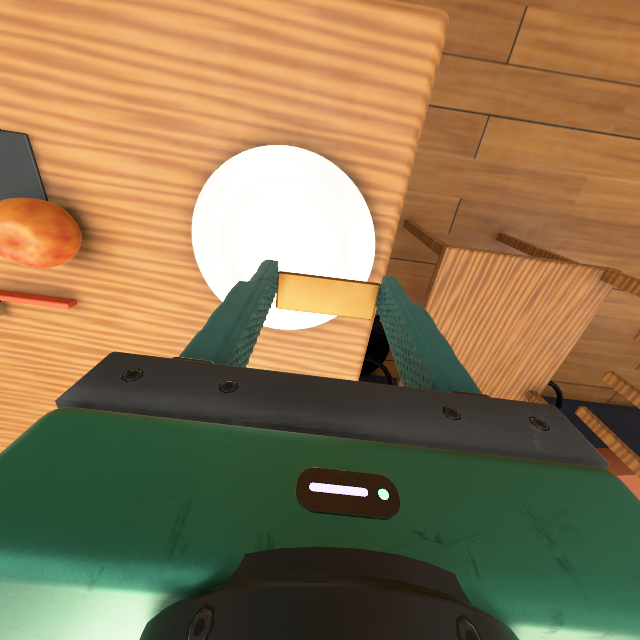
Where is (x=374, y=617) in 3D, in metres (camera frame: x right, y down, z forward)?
(0.006, 0.034, 0.032)

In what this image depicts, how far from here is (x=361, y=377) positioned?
1.45 metres

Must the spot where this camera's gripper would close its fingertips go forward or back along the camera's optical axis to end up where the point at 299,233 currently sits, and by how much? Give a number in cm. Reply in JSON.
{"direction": "forward", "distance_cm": 19.4}

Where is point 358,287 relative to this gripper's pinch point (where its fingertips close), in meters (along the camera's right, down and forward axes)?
(0.021, 0.003, -0.003)

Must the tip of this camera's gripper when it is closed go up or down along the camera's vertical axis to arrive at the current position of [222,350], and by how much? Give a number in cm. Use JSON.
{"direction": "down", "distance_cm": 3.8}

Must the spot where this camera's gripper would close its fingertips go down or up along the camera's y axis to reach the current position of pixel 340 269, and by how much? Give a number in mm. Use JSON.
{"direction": "up", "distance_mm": 48}

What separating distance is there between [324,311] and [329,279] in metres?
0.03

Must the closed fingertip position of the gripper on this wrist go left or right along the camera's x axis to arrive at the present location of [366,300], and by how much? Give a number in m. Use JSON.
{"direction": "right", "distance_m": 0.028}

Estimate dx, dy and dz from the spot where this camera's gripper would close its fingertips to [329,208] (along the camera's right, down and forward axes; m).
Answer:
(0.006, -0.123, 0.172)

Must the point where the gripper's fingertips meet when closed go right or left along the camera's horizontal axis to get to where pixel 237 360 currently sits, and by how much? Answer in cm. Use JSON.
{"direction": "left", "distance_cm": 3.9}

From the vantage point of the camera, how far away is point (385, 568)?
0.04 m

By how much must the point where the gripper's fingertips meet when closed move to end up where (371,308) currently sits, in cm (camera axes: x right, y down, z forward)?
(3.2, 1.8, 0.5)

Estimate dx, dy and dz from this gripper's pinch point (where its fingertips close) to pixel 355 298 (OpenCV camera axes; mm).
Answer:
(20, 11, 2)

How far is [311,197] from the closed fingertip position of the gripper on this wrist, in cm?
21.8

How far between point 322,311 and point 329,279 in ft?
0.09

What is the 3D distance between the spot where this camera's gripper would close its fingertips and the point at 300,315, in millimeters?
251

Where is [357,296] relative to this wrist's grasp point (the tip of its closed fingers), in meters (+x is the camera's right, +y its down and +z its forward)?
(0.021, 0.009, 0.001)

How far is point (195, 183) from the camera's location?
0.38 meters

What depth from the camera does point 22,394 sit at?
1.886ft

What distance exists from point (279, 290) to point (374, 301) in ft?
0.23
